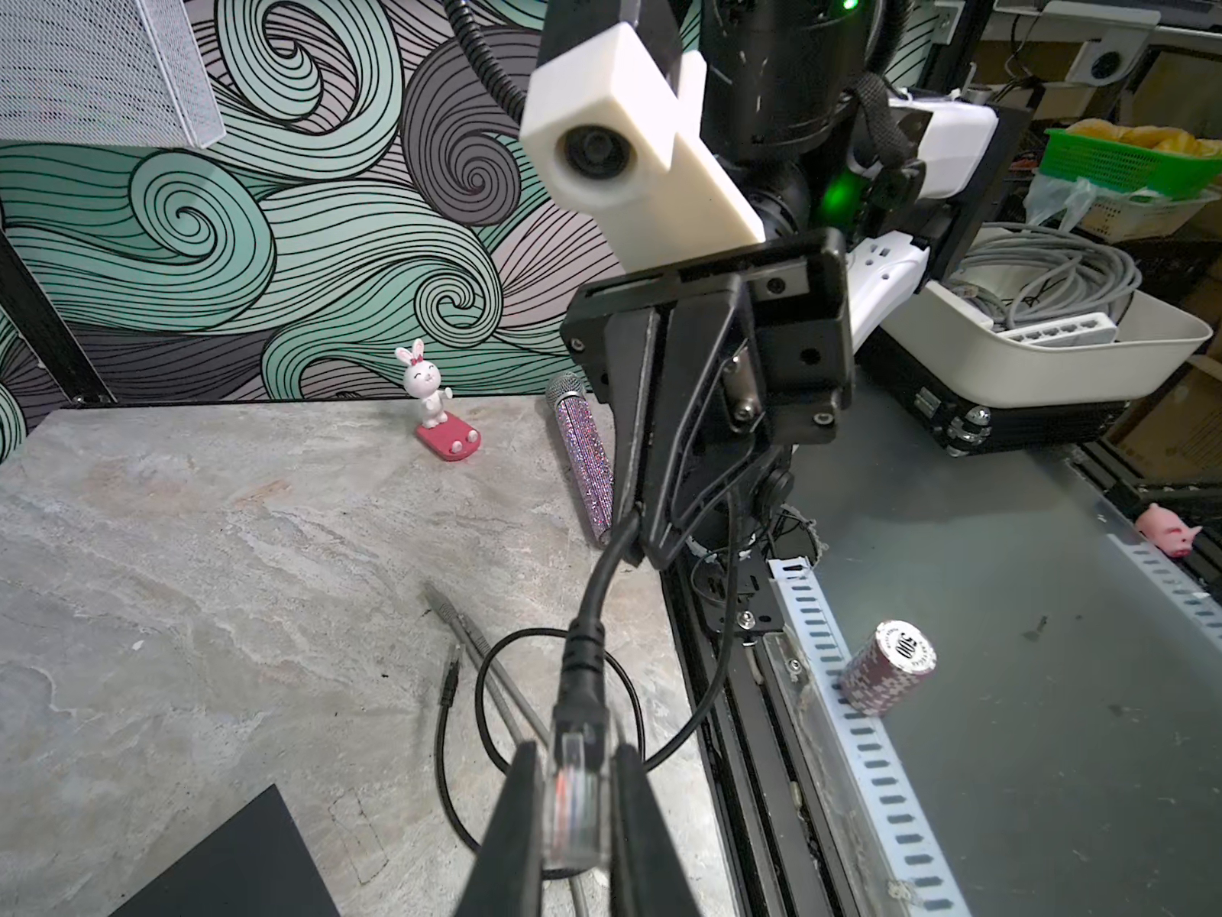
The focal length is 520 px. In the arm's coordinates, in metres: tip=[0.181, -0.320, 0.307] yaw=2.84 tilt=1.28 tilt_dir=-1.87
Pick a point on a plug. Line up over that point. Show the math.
Plug: at (572, 801)
Spot straight below the gripper: (563, 769)
Error right in the image ≈ 0.002 m
Error up in the image ≈ -0.006 m
Image right, in the arm's axes = (cos(yaw), sin(yaw)) = (cos(2.84), sin(2.84)) = (-0.955, 0.297)
Image up, in the arm's axes = (-sin(yaw), cos(yaw)) = (-0.297, -0.955)
Move = error right × image right + error up × image up = 0.002 × (-0.955, 0.297) + (-0.006) × (-0.297, -0.955) = (0.000, 0.006) m
Target = tip + move = (0.181, -0.320) + (0.000, 0.006) = (0.181, -0.314) m
Distance to move = √(0.000² + 0.006²) = 0.006 m
Already lined up (within 0.02 m)? 0.006 < 0.02, so yes
